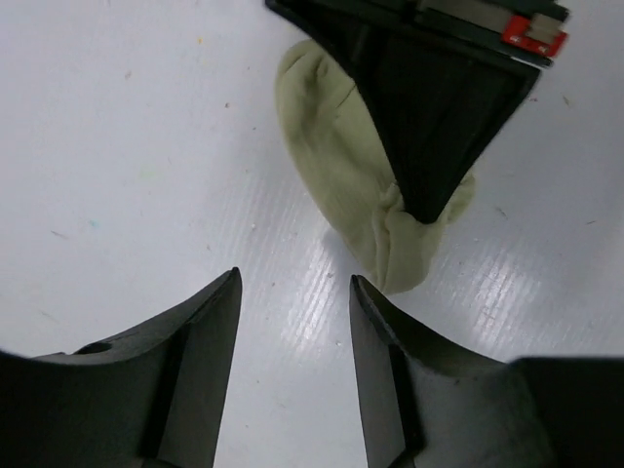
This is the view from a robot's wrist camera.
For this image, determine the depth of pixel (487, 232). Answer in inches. 7.6
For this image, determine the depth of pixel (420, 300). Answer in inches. 8.2
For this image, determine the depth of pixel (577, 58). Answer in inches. 6.9
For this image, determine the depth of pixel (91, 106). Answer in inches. 10.1
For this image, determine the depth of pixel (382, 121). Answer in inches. 6.2
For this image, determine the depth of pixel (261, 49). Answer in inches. 8.6
